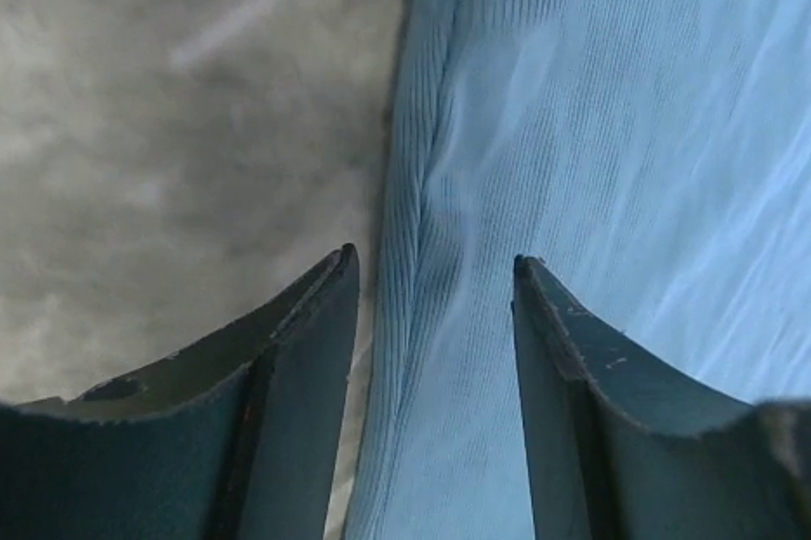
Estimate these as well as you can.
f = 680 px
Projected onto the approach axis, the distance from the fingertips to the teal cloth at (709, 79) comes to 77 mm.
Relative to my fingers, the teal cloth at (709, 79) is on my right.
